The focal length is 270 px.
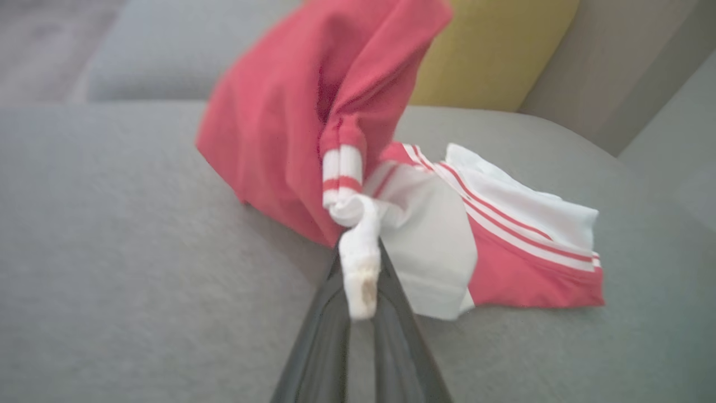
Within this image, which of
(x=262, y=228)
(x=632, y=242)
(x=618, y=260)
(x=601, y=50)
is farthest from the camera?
(x=601, y=50)

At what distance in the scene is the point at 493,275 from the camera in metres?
0.182

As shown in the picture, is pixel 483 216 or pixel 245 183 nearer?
pixel 245 183

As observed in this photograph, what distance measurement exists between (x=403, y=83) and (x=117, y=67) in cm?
50.4

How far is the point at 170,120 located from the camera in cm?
25.0

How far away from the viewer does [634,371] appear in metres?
0.173

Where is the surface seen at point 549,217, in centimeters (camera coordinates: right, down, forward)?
(15.5, 0.3, 21.8)

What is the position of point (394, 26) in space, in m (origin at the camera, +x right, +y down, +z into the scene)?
(0.012, -0.060, 0.086)

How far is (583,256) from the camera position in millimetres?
202

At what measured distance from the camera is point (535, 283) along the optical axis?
0.601ft

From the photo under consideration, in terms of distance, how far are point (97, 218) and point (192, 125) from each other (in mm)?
123

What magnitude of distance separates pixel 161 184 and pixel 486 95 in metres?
0.639

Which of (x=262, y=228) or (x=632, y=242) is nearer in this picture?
(x=262, y=228)

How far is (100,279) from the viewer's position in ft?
0.447

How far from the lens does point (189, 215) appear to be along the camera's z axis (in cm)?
17.5

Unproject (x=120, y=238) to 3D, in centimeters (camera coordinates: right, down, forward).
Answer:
(-13.8, 1.4, 15.4)

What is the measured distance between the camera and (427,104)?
60.2cm

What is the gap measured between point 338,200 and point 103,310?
5.31 inches

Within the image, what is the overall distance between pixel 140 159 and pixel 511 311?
0.288 meters

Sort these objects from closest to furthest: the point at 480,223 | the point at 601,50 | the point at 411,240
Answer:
the point at 411,240
the point at 480,223
the point at 601,50

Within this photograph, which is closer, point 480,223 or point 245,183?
point 245,183

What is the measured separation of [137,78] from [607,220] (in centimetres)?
64.2

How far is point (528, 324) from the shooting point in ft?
0.571
